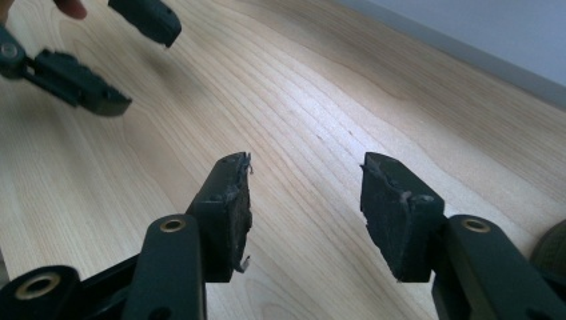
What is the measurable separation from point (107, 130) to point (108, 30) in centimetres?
10.4

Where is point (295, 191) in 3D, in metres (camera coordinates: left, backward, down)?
(-0.007, -0.160, 0.017)

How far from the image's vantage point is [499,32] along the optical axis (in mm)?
158

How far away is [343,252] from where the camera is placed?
143mm

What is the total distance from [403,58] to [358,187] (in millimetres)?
84

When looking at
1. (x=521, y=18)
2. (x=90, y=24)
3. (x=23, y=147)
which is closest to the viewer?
(x=521, y=18)

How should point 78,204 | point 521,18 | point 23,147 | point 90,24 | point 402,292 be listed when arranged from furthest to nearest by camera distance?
point 90,24 → point 23,147 → point 78,204 → point 521,18 → point 402,292

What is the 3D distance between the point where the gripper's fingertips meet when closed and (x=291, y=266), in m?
0.059

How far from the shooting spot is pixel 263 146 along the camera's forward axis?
175 mm

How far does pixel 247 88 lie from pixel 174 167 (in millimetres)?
70

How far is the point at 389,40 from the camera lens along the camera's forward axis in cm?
17.7

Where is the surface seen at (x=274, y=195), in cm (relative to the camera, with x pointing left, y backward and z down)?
(0.5, -16.2, 2.0)

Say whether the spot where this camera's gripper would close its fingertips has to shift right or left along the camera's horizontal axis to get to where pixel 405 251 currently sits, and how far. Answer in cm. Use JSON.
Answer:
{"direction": "right", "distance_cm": 2.3}

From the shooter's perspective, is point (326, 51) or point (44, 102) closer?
point (326, 51)

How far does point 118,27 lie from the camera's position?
253 mm

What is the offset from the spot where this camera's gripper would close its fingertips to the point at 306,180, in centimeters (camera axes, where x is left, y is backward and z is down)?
(-0.4, -4.8, 0.5)

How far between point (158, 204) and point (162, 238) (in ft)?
0.414

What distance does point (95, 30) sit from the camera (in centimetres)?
26.0

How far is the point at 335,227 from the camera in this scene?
14.8 centimetres

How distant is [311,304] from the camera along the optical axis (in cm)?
13.8

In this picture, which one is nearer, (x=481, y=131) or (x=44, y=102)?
(x=481, y=131)

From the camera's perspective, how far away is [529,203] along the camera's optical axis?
5.11 inches

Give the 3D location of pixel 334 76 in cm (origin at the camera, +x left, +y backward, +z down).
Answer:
(-3.2, -17.8, -5.1)

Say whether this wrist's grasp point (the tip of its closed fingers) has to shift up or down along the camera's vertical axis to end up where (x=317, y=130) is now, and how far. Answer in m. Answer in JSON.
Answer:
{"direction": "up", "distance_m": 0.024}

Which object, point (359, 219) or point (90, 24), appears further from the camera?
point (90, 24)

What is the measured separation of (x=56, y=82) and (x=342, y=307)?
0.168 metres

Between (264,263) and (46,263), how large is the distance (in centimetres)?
15.0
